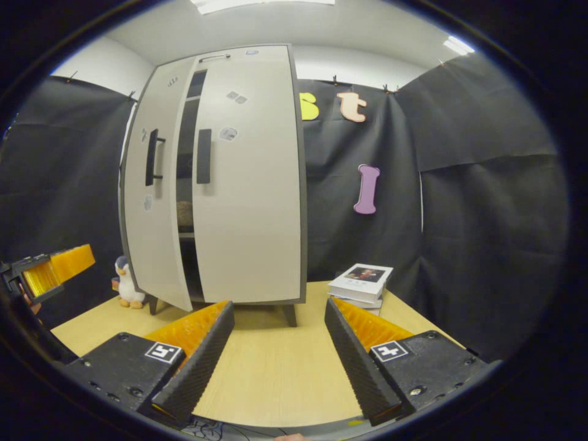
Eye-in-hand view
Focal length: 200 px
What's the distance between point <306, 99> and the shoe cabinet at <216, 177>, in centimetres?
88.8 cm
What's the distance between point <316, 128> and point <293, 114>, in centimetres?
56.8 cm
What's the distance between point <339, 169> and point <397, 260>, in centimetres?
66.3 cm
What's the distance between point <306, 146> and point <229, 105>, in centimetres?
59.4 cm
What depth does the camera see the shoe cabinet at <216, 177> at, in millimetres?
408 mm
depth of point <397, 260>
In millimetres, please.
1009 mm
